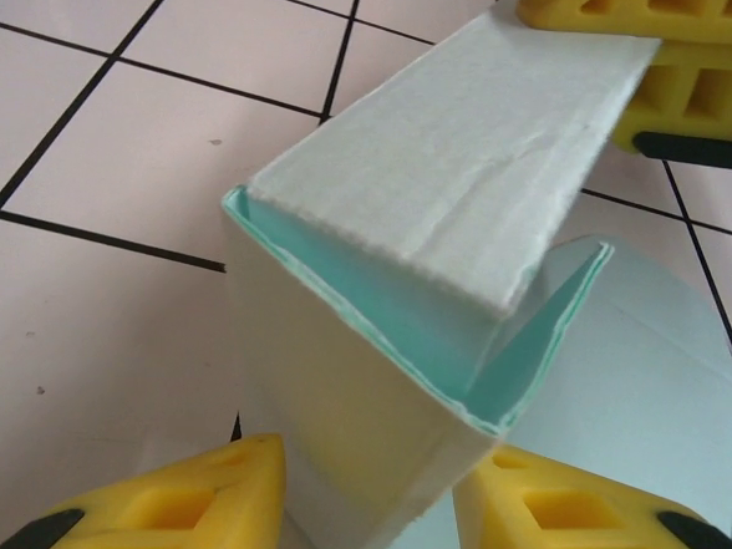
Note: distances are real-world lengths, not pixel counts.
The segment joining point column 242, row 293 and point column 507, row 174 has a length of 0.041 m.
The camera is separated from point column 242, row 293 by 0.073 m.
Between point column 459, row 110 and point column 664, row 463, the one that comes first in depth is point column 459, row 110.
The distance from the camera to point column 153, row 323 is 0.157 m.
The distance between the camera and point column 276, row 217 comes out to 0.063 m.
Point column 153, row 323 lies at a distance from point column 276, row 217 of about 0.112 m.
